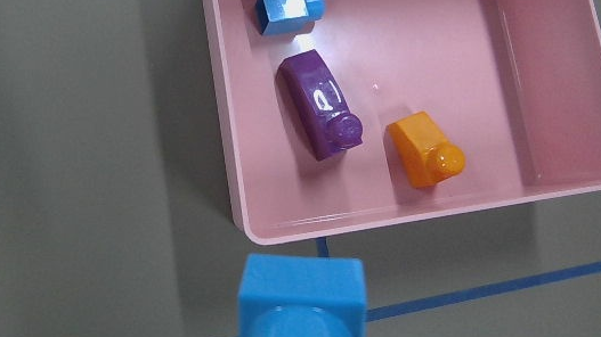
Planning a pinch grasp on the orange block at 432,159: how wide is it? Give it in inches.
Best guess: 1.7 in.
